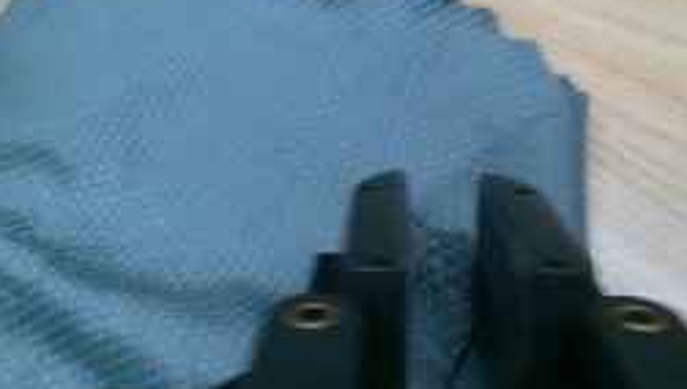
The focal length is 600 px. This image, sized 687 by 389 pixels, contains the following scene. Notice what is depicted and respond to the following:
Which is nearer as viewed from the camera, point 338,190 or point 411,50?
point 338,190

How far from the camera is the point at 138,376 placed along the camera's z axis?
0.355 ft

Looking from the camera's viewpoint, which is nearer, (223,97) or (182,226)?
(182,226)

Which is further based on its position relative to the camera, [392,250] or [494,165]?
[494,165]

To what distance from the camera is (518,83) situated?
0.142 metres

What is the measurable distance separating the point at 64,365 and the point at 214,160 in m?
0.057

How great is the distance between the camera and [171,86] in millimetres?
170

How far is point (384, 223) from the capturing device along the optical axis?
87 millimetres

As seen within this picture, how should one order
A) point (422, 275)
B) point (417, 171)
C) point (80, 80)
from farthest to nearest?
point (80, 80), point (417, 171), point (422, 275)

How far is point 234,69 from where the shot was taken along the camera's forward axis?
169 mm

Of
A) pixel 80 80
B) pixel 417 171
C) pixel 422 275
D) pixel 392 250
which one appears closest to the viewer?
pixel 392 250

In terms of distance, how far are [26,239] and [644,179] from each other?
0.142 m

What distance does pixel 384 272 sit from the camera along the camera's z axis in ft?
0.242

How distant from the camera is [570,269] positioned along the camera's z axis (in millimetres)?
73

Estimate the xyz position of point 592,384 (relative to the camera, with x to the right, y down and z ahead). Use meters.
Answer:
(0.029, 0.022, 0.066)

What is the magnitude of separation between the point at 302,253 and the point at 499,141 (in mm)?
51

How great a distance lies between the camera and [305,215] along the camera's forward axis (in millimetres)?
133

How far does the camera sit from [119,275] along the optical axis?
0.129 metres

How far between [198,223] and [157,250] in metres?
0.011

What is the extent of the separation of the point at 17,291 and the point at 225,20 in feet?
0.304

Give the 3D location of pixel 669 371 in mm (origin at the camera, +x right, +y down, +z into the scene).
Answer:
(34, 19, 59)

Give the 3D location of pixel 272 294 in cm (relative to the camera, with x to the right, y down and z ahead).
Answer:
(-1.4, 2.0, 11.8)

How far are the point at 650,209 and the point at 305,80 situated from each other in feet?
0.303
